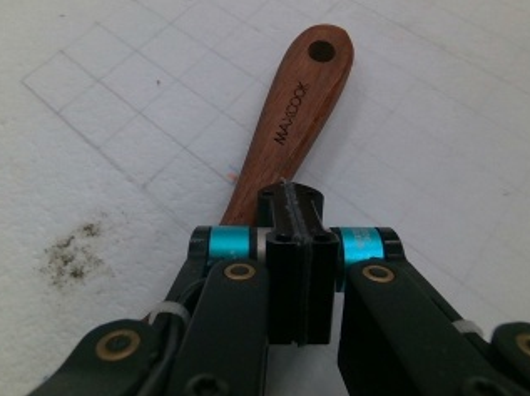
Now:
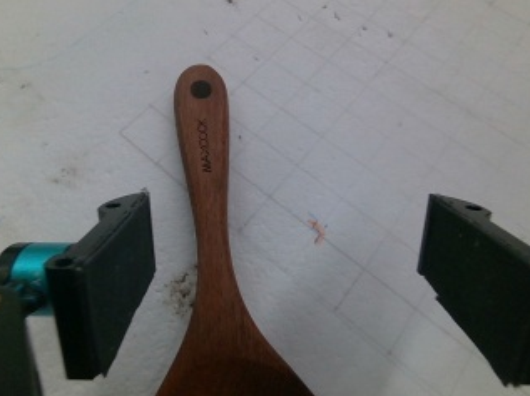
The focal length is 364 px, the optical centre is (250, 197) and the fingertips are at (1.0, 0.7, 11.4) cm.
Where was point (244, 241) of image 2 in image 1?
[148, 199]
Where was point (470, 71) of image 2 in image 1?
[448, 2]
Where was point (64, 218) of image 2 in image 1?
out of view
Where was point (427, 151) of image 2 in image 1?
[386, 93]
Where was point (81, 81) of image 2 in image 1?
out of view
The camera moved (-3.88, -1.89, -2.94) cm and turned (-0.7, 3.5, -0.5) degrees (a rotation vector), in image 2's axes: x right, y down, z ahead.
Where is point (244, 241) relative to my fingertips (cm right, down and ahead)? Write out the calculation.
Same point in image 1: (148, 199)
Lens distortion: small
With the camera's turn undone = (148, 199) rotated by (0.7, -3.5, 0.5) degrees = (124, 194)
Shift in x = 124 - 244 = -120 px
Pixels from centre = 124 - 250 = -126 px
Depth = (focal length · move right - pixels from centre · move ahead) / shift = (364 · (-3.88) - (-126) · (-2.94)) / (-120) = (-1412.32 - 370.44) / (-120) = -1782.76 / (-120) = 14.9 cm
Right of the camera = (x - centre x) · depth / focal length = (244 - 250) · 14.9 / 364 = -0.2 cm
Down from the camera = (y - centre y) · depth / focal length = (241 - 197) · 14.9 / 364 = 1.8 cm
Offset = (right, down, depth) - fingertips = (-0.2, 1.8, 14.9) - (1.0, 0.7, 11.4) = (-1.2, 1.1, 3.5) cm
Between the fingers? no
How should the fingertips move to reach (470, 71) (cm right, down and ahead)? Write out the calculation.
Same point in image 1: (448, 2)
Lens distortion: small
With the camera's turn undone = (448, 2) rotated by (0.7, -3.5, 0.5) degrees = (423, 4)
Shift in y = 4 - 71 = -67 px
Pixels from centre = 4 - 197 = -193 px
Depth = (focal length · move down - pixels from centre · move ahead) / shift = (364 · (-1.89) - (-193) · (-2.94)) / (-67) = (-687.96 - 567.42) / (-67) = -1255.38 / (-67) = 18.7 cm
Right of the camera ≈ 11.4 cm
Down from the camera ≈ -6.6 cm
Offset = (right, down, depth) - fingertips = (11.4, -6.6, 18.7) - (1.0, 0.7, 11.4) = (10.4, -7.3, 7.3) cm
Between the fingers? no
